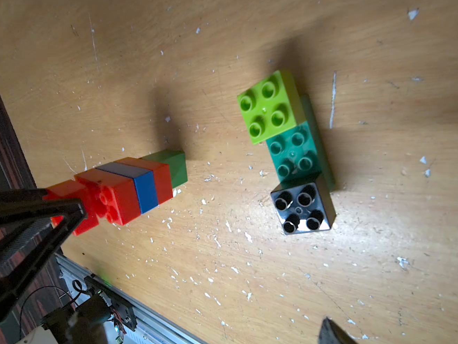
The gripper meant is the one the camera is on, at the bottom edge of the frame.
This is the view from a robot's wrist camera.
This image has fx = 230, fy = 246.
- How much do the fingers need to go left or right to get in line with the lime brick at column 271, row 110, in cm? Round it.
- 4 cm to the right
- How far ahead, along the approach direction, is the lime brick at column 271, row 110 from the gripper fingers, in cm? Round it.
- 9 cm
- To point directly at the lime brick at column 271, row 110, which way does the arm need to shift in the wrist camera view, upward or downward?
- up
